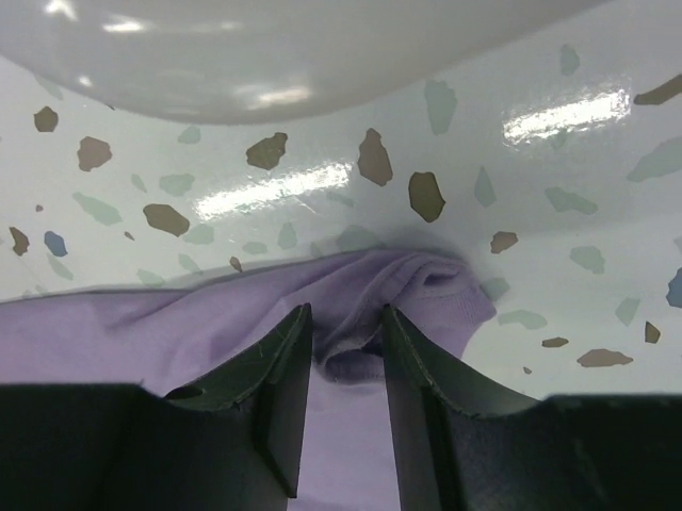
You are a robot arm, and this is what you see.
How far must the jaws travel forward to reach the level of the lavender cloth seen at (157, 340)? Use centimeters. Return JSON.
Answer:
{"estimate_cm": 2.5}
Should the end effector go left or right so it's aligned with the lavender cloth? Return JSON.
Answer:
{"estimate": "left"}
